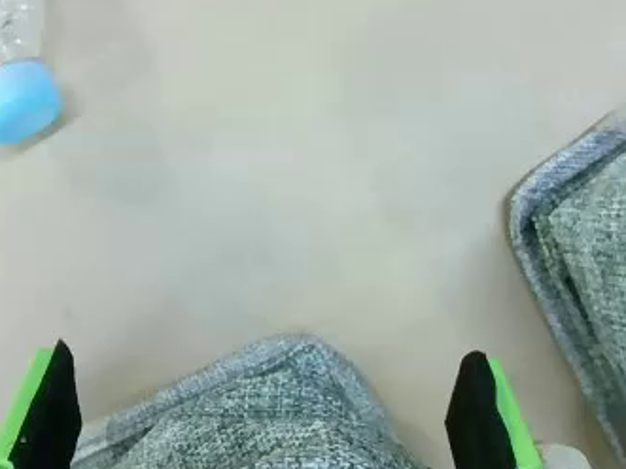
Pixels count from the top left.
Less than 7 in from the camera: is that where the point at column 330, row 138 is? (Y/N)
N
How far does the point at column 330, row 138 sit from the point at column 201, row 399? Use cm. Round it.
roughly 10 cm
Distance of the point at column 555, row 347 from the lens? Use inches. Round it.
roughly 9 in
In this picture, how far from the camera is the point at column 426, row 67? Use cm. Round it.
roughly 24 cm
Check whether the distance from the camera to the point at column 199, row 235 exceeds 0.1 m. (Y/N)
Y
